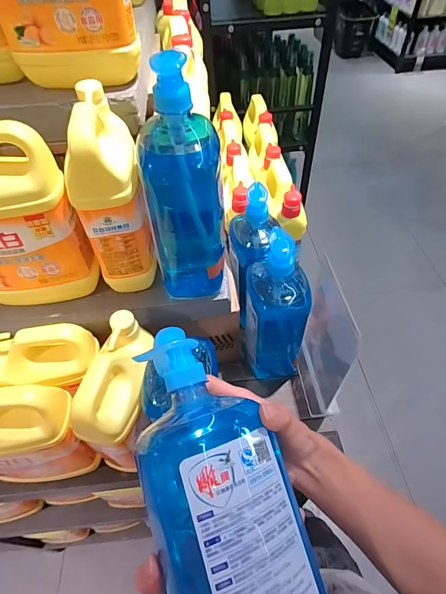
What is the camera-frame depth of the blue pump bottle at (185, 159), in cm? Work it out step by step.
Edges: (173, 49), (187, 299)
Actual size across the view ≈ 28.7 cm
Size in the image = √((187 − 173)² + (299 − 49)²) = 250 px
Focal length ≈ 350 px
Depth = focal length × actual size / size in the image = 350 × 28.7 / 250 = 40.2 cm
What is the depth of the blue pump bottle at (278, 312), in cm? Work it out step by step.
Edges: (280, 227), (276, 378)
Actual size across the view ≈ 23.4 cm
Size in the image = √((280 − 276)² + (378 − 227)²) = 151 px
Depth = focal length × actual size / size in the image = 350 × 23.4 / 151 = 54.2 cm
